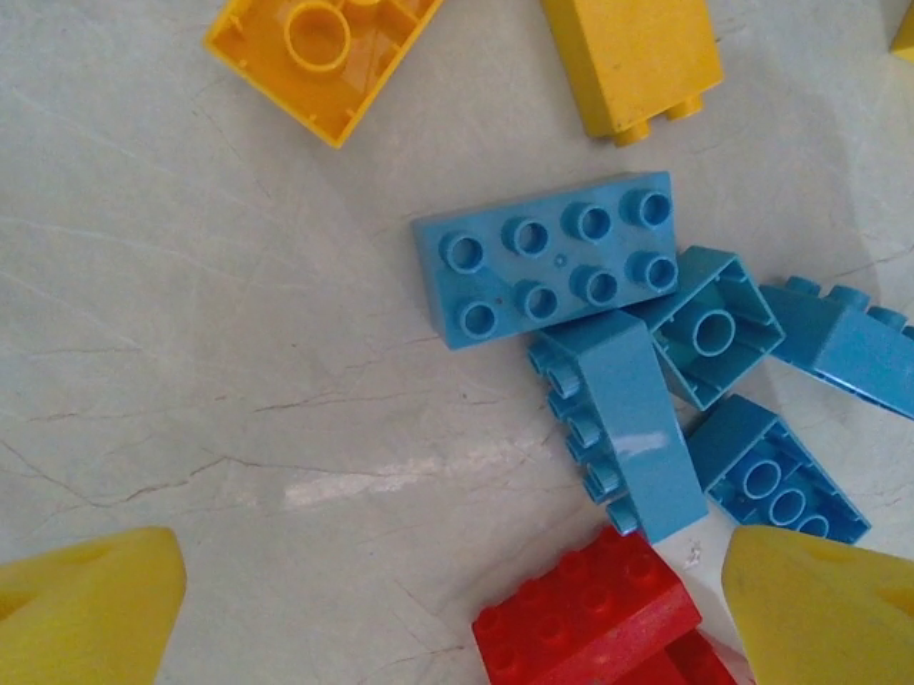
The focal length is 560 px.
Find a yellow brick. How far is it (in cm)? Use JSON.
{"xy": [643, 60], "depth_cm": 13.2}
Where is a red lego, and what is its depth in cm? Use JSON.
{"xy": [581, 624], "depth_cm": 16.4}
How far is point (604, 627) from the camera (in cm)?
16.0
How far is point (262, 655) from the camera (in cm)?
17.3
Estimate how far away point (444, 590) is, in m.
0.181
